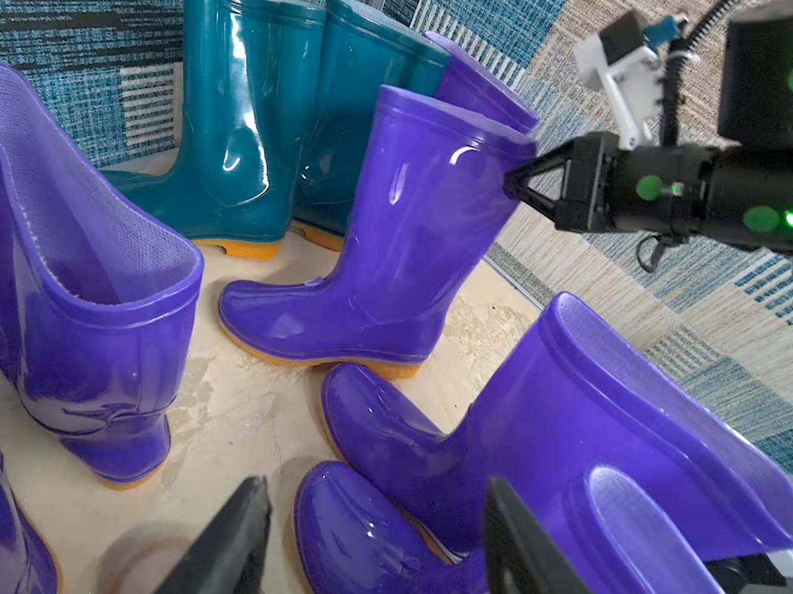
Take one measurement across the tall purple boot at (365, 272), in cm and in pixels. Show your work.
Actual span ≈ 30.5 cm
Opposite edges: (293, 364), (487, 117)
Span in the image = √((487 - 293)² + (364 - 117)²) = 314 px
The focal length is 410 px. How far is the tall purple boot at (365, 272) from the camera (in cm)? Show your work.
Distance from the camera = focal length × actual span / span in the image = 410 × 30.5 / 314 = 39.8 cm
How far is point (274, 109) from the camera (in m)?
0.440
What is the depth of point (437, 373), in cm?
52.0
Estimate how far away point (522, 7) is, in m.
0.595
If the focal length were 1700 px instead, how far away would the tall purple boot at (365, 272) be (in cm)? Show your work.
Distance from the camera = focal length × actual span / span in the image = 1700 × 30.5 / 314 = 165.1 cm
